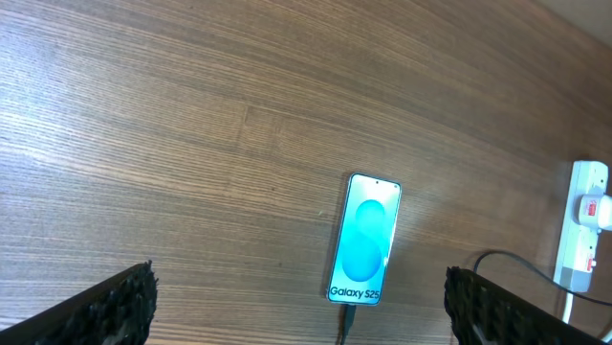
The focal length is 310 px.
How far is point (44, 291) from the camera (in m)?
0.256
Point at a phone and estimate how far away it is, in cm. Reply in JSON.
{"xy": [373, 193], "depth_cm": 35.9}
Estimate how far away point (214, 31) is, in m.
0.305
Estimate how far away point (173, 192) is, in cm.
29.2
